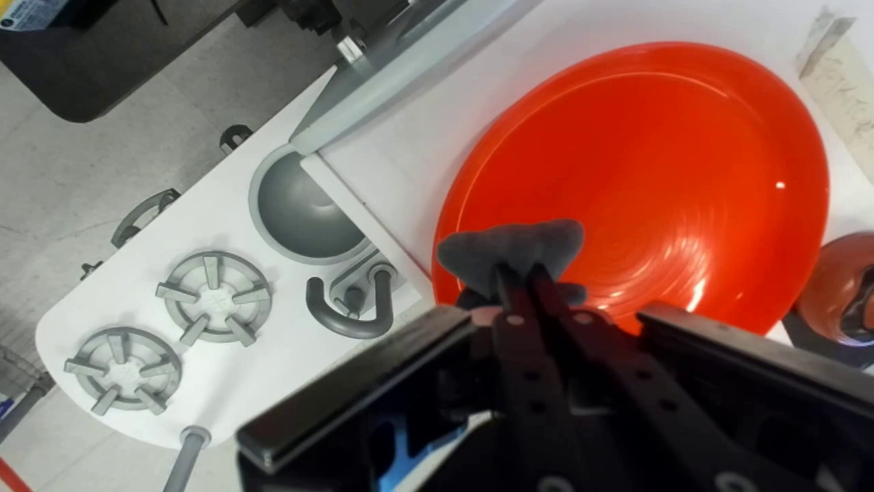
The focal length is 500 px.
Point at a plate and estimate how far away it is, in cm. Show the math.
Pixel: (635, 150)
Opposite edges: (469, 155), (826, 216)
Apparent span = sqrt((826 - 469)^2 + (216 - 155)^2) = 362 px
Physical span ≈ 16.2 cm
Depth = focal length * physical span / apparent span = 500 * 16.2 / 362 = 22.4 cm
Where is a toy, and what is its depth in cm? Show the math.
Pixel: (509, 247)
Opposite edges: (455, 275), (582, 225)
Apparent span = sqrt((582 - 455)^2 + (275 - 225)^2) = 136 px
Physical span ≈ 4.9 cm
Depth = focal length * physical span / apparent span = 500 * 4.9 / 136 = 18.0 cm
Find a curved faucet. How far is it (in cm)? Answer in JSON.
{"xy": [351, 321], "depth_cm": 51.2}
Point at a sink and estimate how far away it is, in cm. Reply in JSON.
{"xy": [307, 201], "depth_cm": 64.7}
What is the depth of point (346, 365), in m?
0.10
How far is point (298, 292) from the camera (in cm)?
66.1
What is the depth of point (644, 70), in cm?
20.6
